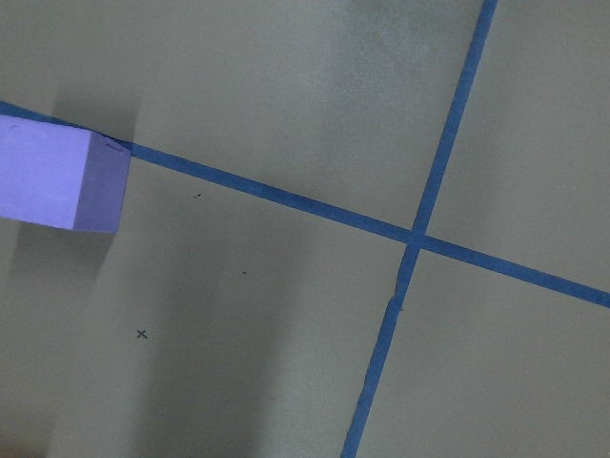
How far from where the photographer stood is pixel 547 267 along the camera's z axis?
320 mm

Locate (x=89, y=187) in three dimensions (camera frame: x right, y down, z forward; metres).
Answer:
(-0.133, -0.024, 0.269)

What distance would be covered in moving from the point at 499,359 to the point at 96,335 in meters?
0.29

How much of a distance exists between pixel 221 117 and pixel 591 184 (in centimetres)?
27.6

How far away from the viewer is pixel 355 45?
1.067ft

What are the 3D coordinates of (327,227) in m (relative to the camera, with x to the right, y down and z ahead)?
(0.015, 0.000, 0.320)

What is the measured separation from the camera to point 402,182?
1.056ft

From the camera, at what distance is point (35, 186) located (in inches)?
10.24

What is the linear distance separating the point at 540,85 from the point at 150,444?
385 millimetres

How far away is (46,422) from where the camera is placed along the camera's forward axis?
314mm

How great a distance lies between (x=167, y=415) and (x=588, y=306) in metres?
0.31

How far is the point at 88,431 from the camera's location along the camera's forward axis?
1.030ft

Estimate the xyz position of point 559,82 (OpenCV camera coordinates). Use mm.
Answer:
(187, -107, 325)

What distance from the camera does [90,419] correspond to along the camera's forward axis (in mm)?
314

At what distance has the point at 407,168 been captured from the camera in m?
0.32

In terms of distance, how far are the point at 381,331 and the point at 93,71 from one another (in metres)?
0.28

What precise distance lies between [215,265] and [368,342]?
123mm

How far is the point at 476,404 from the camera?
1.038 ft
